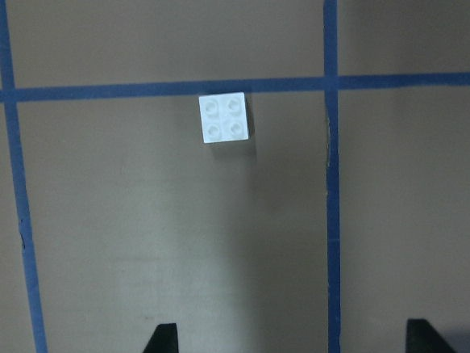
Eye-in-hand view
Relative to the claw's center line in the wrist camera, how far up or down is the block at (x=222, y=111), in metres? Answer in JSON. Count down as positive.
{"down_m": -0.104}
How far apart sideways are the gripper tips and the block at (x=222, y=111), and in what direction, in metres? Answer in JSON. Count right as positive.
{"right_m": -0.039}
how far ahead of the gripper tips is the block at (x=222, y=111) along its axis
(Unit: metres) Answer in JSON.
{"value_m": 0.112}
